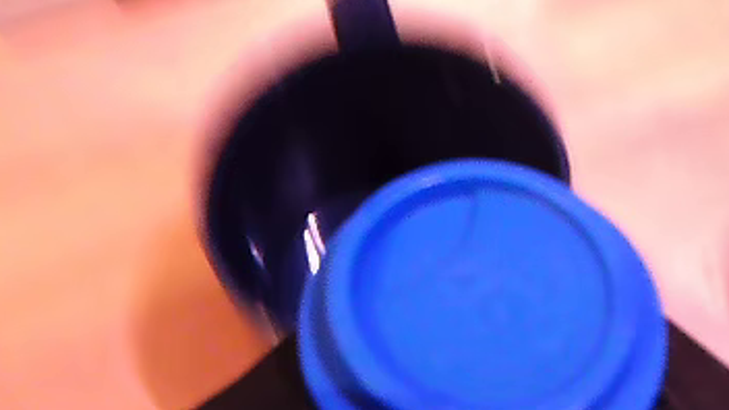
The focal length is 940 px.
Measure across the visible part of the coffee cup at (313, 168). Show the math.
Actual span ≈ 8.3 cm
Opposite edges: (202, 229), (494, 70)
Span in the image = √((494 - 202)² + (229 - 70)²) = 332 px
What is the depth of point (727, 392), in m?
0.091
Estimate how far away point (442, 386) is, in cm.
7.9
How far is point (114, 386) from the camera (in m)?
0.272
